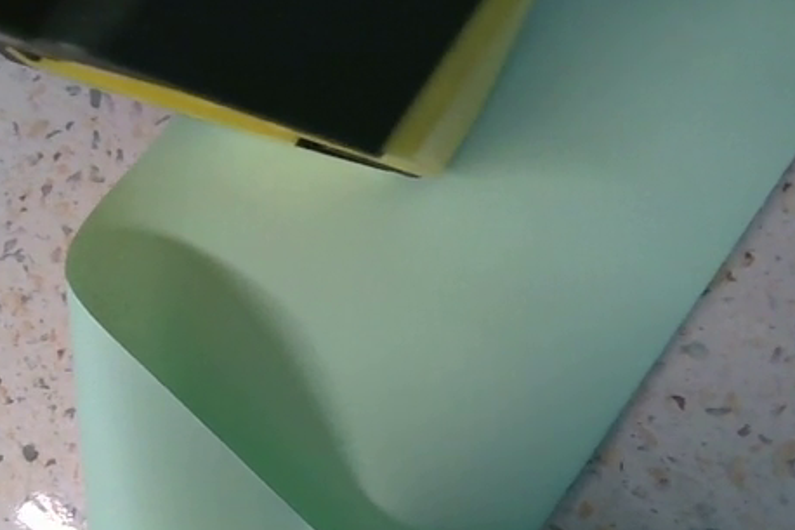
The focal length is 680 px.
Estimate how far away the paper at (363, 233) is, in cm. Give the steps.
Real size ≈ 9.0 cm
Edge pixels: (206, 125), (619, 409)
Size in pixels = √((619 − 206)² + (409 − 125)²) = 501 px
Distance from the camera = focal length × real size / size in pixels = 680 × 9.0 / 501 = 12.2 cm
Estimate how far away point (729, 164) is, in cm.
10.5
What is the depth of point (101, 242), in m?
0.136
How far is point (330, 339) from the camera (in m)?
0.121
